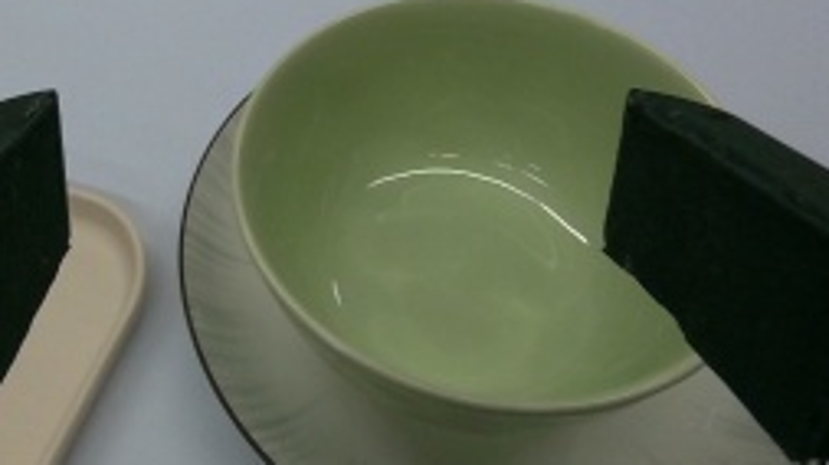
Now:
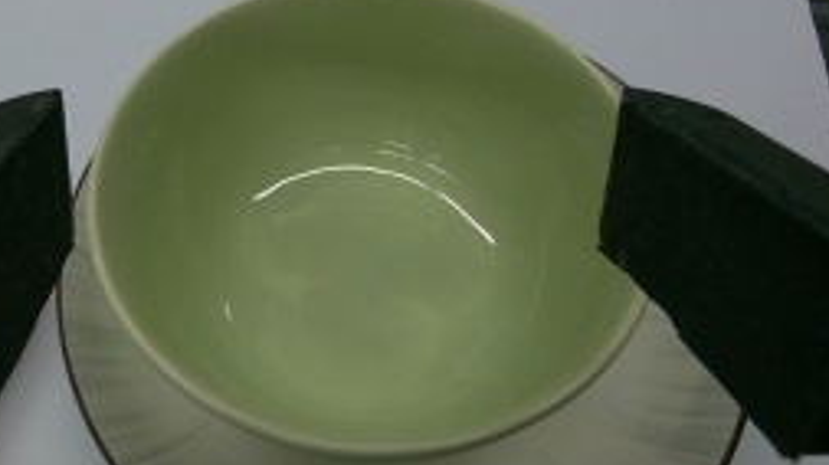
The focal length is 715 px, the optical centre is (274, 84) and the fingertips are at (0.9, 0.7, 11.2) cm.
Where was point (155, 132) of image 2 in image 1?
[280, 126]
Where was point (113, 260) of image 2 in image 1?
[255, 235]
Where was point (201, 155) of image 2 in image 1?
[316, 151]
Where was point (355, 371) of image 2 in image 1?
[457, 359]
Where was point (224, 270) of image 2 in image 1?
[331, 259]
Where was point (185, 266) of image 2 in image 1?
[299, 252]
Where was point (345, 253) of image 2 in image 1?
[445, 251]
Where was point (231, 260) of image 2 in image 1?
[336, 251]
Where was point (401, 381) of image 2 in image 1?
[501, 371]
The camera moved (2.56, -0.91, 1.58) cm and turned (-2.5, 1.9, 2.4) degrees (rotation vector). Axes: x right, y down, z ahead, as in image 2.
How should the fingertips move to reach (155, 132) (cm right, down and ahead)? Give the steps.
Match in image 1: (280, 126)
Lens distortion: small
Corrected for the turn = (280, 126) rotated by (2.5, -1.9, -2.4) degrees = (257, 95)
Parallax in x = 257 - 155 = 102 px
Pixels from centre = 257 - 274 = -17 px
Depth = (focal length · move right - pixels from centre · move ahead) / parallax = (715 · 2.56 - (-17) · 1.58) / 102 = (1830.4 - (-26.86)) / 102 = 1857.26 / 102 = 18.2 cm
Right of the camera = (x - centre x) · depth / focal length = (155 - 274) · 18.2 / 715 = -3.0 cm
Down from the camera = (y - centre y) · depth / focal length = (132 - 84) · 18.2 / 715 = 1.2 cm
Offset = (right, down, depth) - fingertips = (-3.0, 1.2, 18.2) - (0.9, 0.7, 11.2) = (-3.9, 0.5, 7.0) cm
Between the fingers? no
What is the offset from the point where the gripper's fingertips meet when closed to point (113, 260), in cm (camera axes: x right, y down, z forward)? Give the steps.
Match in image 1: (255, 235)
Lens distortion: small
Corrected for the turn = (255, 235) rotated by (2.5, -1.9, -2.4) degrees = (237, 204)
Parallax in x = 237 - 113 = 124 px
Pixels from centre = 237 - 274 = -37 px
Depth = (focal length · move right - pixels from centre · move ahead) / parallax = (715 · 2.56 - (-37) · 1.58) / 124 = (1830.4 - (-58.46)) / 124 = 1888.86 / 124 = 15.2 cm
Right of the camera = (x - centre x) · depth / focal length = (113 - 274) · 15.2 / 715 = -3.4 cm
Down from the camera = (y - centre y) · depth / focal length = (260 - 84) · 15.2 / 715 = 3.7 cm
Offset = (right, down, depth) - fingertips = (-3.4, 3.7, 15.2) - (0.9, 0.7, 11.2) = (-4.3, 3.0, 4.0) cm
Between the fingers? no
